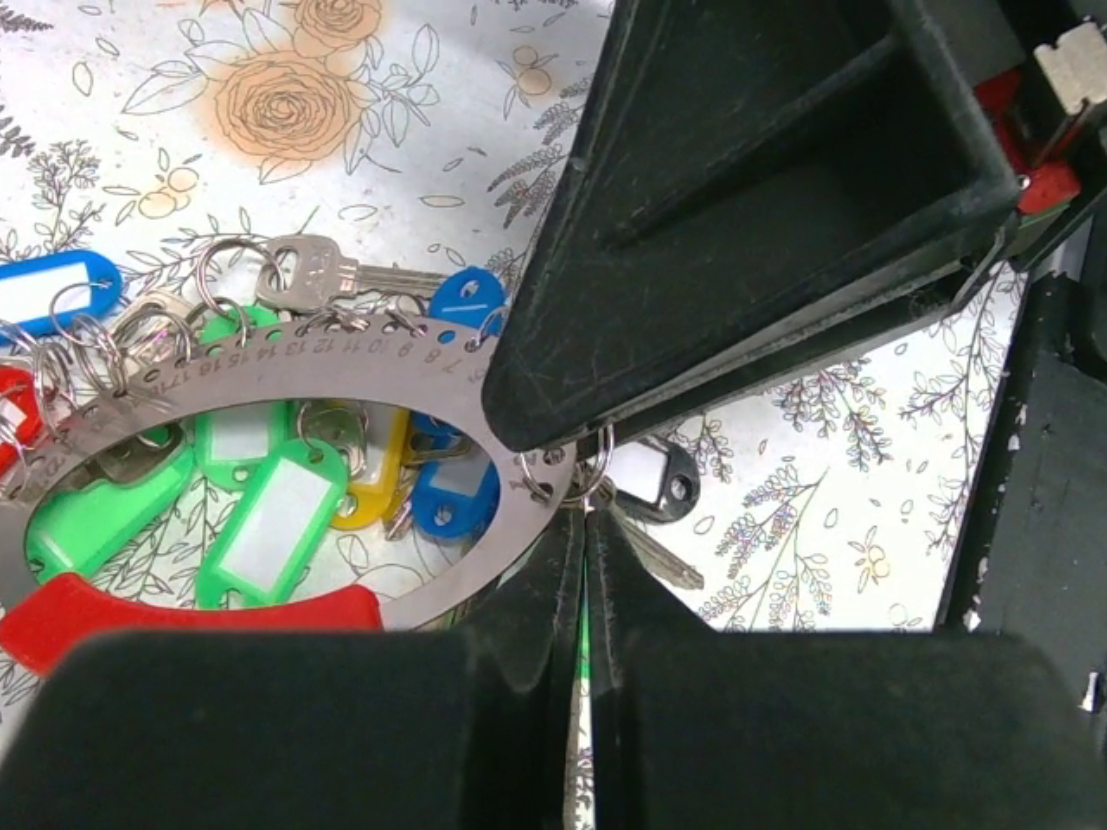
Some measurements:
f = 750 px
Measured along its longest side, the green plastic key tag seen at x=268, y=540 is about 4.0 centimeters.
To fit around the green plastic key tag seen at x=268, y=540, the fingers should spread 2.1 centimeters.
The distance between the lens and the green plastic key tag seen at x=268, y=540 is 17.6 centimeters.
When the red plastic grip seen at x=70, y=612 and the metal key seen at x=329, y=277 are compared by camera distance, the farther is the metal key.
